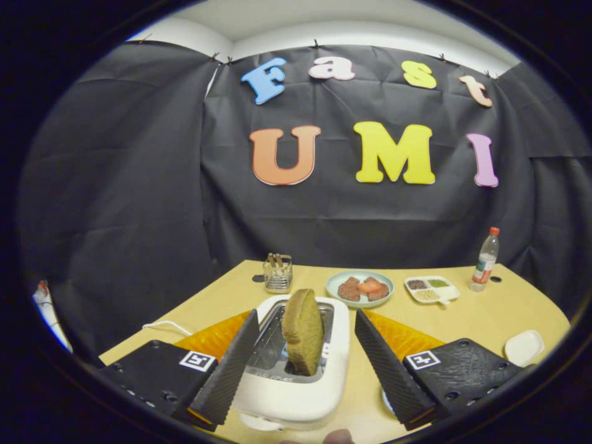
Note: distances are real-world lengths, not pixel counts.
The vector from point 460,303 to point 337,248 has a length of 57.2 centimeters.
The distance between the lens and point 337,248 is 84.1 centimeters.
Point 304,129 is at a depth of 81.4 centimeters.
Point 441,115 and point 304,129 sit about 69.3 centimeters from each other.
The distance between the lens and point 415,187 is 72.6 centimeters.
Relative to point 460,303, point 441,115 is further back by 24.7 centimeters.
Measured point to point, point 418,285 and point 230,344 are 61.5 centimeters apart.
